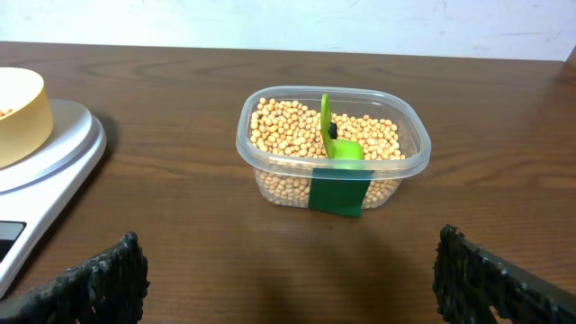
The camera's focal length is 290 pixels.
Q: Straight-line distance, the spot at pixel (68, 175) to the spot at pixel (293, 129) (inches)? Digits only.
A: 8.2
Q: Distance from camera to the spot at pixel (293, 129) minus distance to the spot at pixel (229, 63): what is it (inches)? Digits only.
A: -9.5
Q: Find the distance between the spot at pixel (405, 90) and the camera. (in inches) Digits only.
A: 17.5
